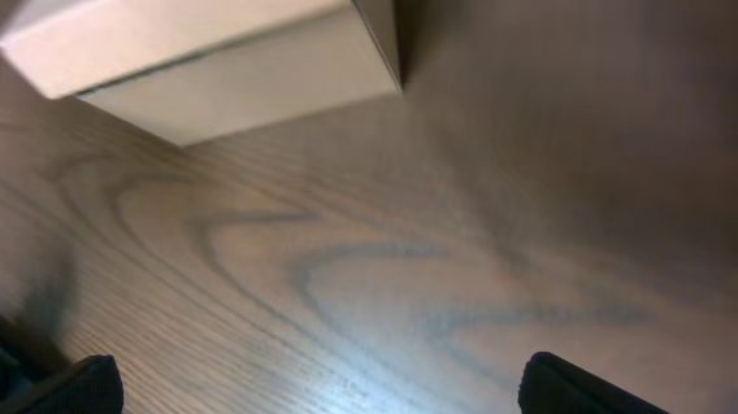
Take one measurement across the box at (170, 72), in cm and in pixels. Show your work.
Physical span ≈ 22.4 cm
Edges: (21, 72), (398, 72)
Apparent span = 398 − 21 = 377 px
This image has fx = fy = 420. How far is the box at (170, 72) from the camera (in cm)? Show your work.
Distance = focal length × physical span ÷ apparent span = 420 × 22.4 ÷ 377 = 25.0 cm
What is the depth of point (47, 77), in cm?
24.3
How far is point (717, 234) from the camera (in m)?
0.205
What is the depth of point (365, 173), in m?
0.286
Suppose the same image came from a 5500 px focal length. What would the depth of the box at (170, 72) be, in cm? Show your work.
Distance = focal length × physical span ÷ apparent span = 5500 × 22.4 ÷ 377 = 326.8 cm
